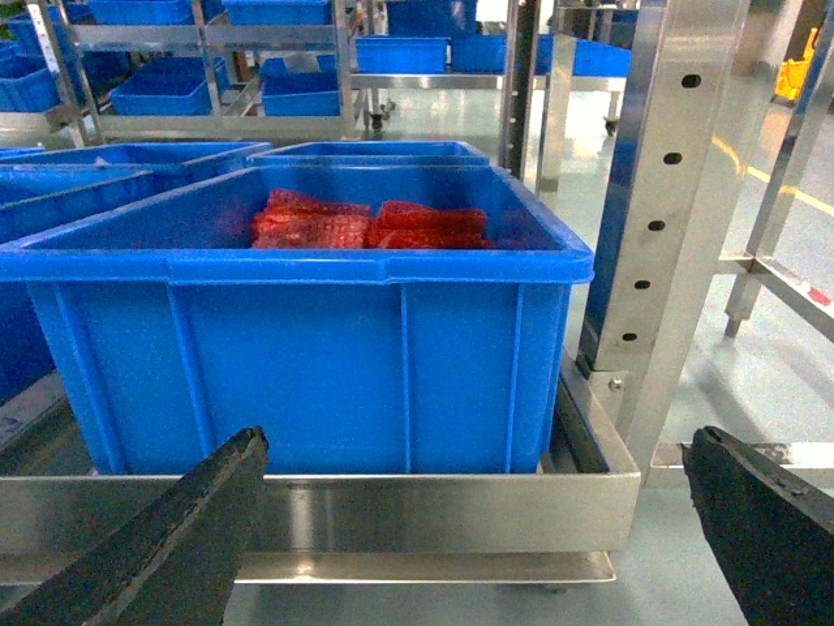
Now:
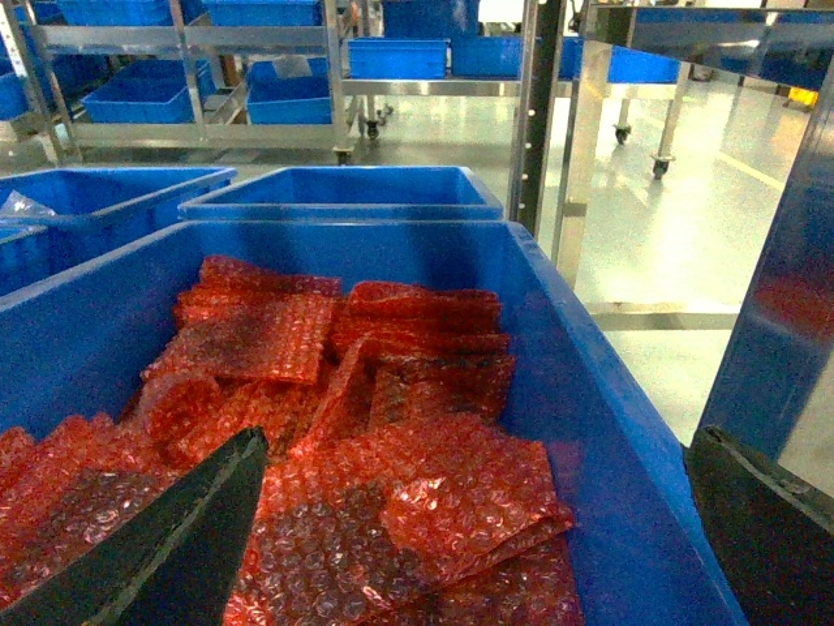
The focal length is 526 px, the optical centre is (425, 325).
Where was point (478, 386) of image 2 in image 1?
hidden
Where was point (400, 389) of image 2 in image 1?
hidden
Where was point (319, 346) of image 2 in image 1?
[360, 240]
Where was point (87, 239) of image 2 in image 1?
[177, 182]
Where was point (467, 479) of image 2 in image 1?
hidden
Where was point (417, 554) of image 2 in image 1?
hidden
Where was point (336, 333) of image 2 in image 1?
[370, 234]
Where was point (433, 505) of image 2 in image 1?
hidden
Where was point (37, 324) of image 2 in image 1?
[188, 209]
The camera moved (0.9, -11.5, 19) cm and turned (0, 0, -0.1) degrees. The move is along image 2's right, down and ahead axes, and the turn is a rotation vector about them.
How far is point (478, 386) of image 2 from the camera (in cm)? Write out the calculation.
Same point in image 1: hidden, so can't triangulate
Depth by eye: about 43.8 cm
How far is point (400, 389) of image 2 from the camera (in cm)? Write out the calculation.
Same point in image 1: hidden, so can't triangulate
Depth by eye: about 41.2 cm
